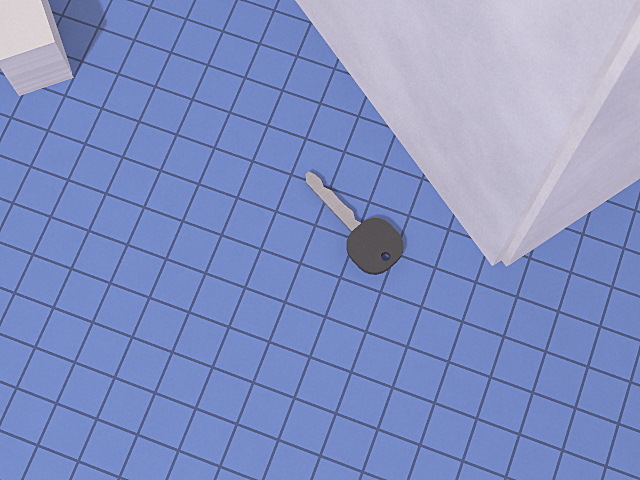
From the camera, how far is the surface at <267, 458>?
Answer:
approx. 16.4 inches
Please tell me the depth of the surface at <396, 135> as seen from the camera.
Answer:
approx. 18.0 inches
how far is the surface at <479, 288> from the key @ <363, 234> in real life
Answer:
approx. 2.1 inches
Under 7 inches from the camera, the key @ <363, 234>? Reply YES or NO.
Answer:
NO
how far away is the surface at <526, 225> from the camera in this shot
Answer:
approx. 15.4 inches
Depth reading at the surface at <554, 200>?
Answer:
approx. 14.6 inches
camera to the surface at <283, 328> distance pls
Answer:
approx. 17.0 inches
